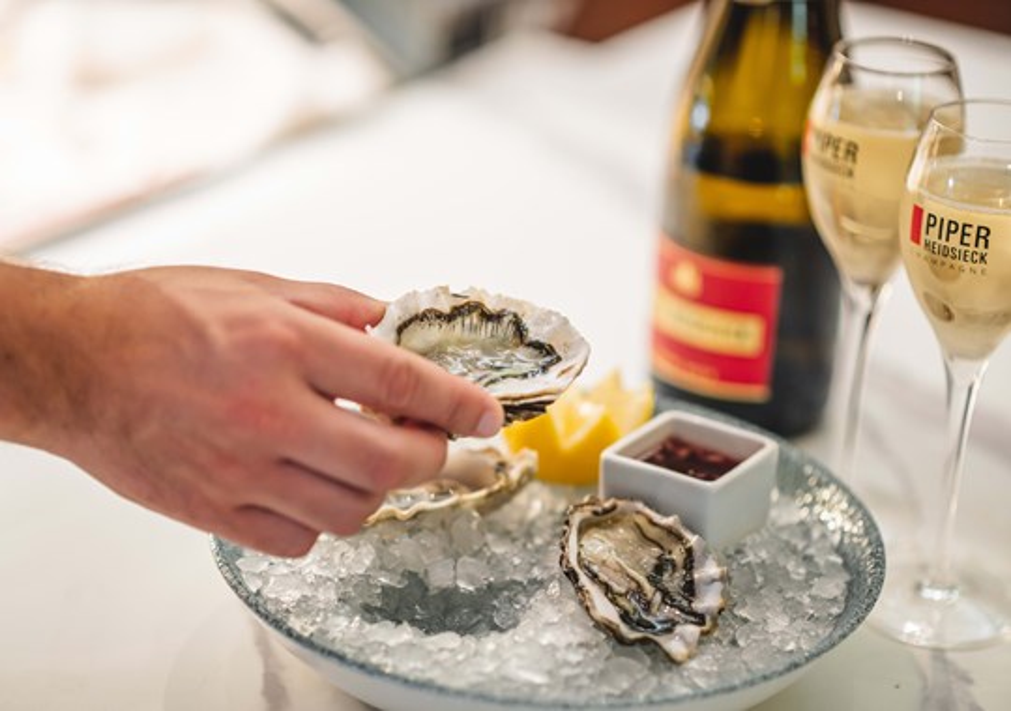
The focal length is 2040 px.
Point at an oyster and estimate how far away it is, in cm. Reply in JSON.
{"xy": [491, 343], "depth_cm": 77.4}
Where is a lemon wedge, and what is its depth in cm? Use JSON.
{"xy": [581, 429], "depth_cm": 89.0}
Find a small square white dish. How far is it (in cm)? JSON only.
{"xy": [689, 491], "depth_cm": 80.6}
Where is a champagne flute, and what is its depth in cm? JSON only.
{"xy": [865, 184], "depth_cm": 88.6}
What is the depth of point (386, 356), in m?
0.692
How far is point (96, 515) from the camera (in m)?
0.924
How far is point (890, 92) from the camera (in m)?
0.904
